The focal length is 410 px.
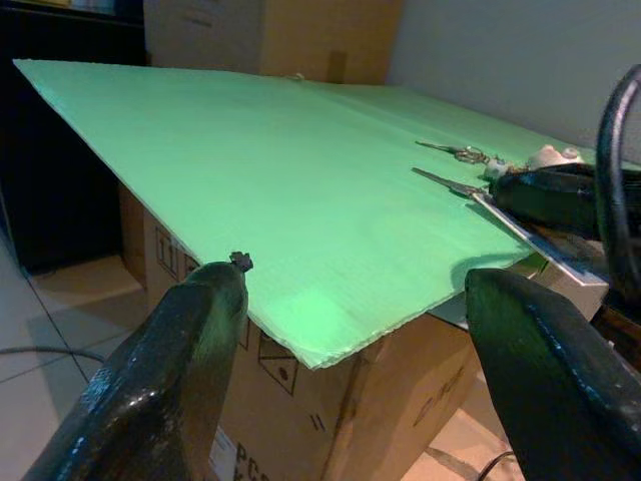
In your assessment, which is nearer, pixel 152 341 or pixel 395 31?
pixel 152 341

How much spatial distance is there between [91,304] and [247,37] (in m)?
0.647

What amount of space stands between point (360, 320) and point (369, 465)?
360 millimetres

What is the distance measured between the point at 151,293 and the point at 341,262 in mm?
394

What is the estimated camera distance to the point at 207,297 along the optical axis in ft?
0.247

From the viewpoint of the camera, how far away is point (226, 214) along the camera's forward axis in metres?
0.211

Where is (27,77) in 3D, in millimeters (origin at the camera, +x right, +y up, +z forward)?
(-276, 153, 377)

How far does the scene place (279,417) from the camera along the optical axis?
37.4cm

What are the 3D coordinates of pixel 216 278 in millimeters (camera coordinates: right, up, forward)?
(-22, -8, 86)

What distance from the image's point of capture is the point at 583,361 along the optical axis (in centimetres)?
6.1

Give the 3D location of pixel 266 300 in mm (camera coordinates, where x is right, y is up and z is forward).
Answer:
(-21, -23, 156)

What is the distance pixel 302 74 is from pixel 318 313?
1.913ft

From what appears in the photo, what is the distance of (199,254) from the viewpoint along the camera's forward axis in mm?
177

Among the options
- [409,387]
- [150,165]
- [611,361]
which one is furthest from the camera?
[409,387]

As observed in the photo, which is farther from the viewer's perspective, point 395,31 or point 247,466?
point 395,31

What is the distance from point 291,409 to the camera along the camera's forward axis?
1.169 ft

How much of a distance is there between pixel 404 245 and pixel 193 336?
159 millimetres

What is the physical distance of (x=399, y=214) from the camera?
0.241 meters

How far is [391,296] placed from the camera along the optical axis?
0.172m

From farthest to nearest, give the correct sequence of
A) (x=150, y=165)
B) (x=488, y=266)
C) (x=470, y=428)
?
(x=470, y=428), (x=150, y=165), (x=488, y=266)

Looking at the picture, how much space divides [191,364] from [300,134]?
1.055 ft

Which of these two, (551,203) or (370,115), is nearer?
(551,203)

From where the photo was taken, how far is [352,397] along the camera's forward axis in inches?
12.24
